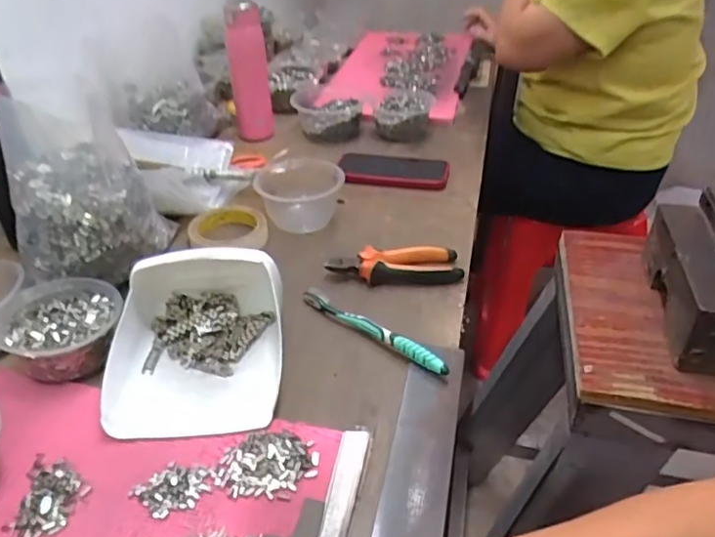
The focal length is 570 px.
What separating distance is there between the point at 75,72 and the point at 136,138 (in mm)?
178

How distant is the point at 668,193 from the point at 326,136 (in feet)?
5.079

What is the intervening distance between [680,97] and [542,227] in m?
0.365

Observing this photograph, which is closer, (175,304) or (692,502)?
(692,502)

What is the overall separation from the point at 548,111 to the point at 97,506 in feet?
3.550

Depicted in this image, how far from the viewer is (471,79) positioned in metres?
1.295

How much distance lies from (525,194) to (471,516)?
0.670 m

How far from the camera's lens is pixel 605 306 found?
677mm

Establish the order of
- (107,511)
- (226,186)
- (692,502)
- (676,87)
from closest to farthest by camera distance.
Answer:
(692,502) < (107,511) < (226,186) < (676,87)

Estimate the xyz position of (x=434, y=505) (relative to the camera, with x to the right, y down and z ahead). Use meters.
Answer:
(0.057, 0.176, 0.431)

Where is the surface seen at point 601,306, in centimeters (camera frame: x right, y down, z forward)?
(28.3, 4.4, 67.6)

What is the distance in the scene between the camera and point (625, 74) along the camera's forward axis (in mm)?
1064

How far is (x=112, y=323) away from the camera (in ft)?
1.759

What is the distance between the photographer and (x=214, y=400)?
507 mm

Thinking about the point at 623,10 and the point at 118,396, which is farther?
the point at 623,10

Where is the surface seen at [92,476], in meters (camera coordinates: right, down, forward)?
(-0.208, 0.163, 0.445)

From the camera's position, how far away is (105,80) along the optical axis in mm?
928

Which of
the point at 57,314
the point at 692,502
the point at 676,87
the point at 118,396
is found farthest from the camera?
the point at 676,87

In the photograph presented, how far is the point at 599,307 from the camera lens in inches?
26.68

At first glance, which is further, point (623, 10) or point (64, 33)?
point (623, 10)

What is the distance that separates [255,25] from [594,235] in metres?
0.588

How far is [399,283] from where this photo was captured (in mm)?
649

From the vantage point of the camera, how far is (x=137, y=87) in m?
0.930
